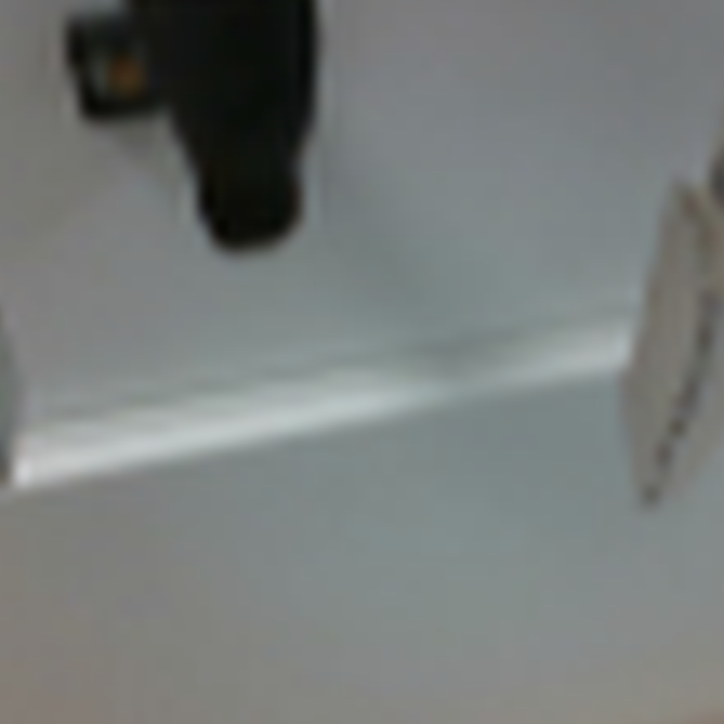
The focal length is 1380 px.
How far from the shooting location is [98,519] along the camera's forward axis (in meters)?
0.369

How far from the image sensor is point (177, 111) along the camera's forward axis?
0.779ft

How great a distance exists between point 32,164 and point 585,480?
181 mm

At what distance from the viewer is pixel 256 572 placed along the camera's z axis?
0.396 meters

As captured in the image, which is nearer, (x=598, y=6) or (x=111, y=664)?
(x=598, y=6)

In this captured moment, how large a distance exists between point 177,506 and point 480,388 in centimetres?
8.8

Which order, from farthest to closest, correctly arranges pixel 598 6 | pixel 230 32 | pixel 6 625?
pixel 6 625 → pixel 598 6 → pixel 230 32

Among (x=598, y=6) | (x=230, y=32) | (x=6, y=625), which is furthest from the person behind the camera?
(x=6, y=625)

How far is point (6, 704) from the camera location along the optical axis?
1.347 feet

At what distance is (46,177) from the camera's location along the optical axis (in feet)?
1.037

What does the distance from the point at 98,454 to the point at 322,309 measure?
0.229 ft

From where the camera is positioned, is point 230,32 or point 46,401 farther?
point 46,401

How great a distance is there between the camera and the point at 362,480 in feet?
1.248

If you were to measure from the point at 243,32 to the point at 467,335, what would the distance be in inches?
6.40

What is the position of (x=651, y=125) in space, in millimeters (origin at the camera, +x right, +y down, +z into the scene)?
(71, -58, 343)

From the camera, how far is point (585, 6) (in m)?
0.319

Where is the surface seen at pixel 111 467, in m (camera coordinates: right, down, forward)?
(-0.065, 0.028, 0.361)

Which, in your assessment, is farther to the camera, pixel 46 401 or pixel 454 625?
pixel 454 625

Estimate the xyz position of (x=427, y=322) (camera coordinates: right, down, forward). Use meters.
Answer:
(0.017, -0.010, 0.368)

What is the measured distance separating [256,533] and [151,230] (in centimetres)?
9.8

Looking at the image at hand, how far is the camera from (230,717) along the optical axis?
0.439m

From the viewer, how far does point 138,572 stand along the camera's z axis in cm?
38.5

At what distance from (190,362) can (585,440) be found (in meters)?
0.113
